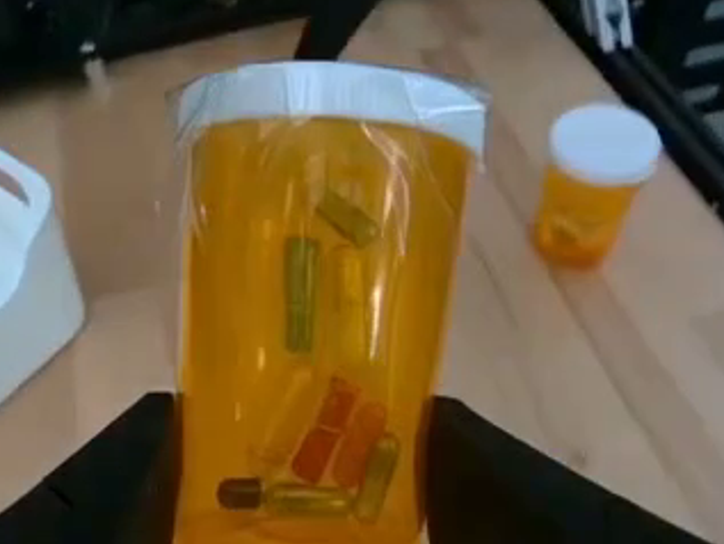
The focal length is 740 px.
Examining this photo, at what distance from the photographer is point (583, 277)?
1.249ft

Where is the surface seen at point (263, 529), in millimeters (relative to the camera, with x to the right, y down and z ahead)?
(-13, 33, 93)

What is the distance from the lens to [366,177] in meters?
0.094

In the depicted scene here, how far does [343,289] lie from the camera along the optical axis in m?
0.095

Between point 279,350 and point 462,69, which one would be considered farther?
point 462,69

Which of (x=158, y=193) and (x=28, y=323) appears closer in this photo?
(x=28, y=323)

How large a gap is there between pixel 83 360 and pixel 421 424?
28.6 cm

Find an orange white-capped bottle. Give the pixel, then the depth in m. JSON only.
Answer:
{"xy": [320, 325], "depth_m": 0.094}

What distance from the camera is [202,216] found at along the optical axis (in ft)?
0.319

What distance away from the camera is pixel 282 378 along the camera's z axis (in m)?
0.094

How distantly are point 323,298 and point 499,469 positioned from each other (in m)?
0.029

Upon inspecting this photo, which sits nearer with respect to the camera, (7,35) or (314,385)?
(314,385)

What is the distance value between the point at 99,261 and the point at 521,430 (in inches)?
9.04

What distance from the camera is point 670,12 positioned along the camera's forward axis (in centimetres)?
62.9

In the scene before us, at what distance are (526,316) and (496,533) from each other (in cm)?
28.6

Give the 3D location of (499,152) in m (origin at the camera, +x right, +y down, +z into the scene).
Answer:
(0.075, -0.067, 0.438)

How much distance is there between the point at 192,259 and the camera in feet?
0.326

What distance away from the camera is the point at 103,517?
0.214 ft
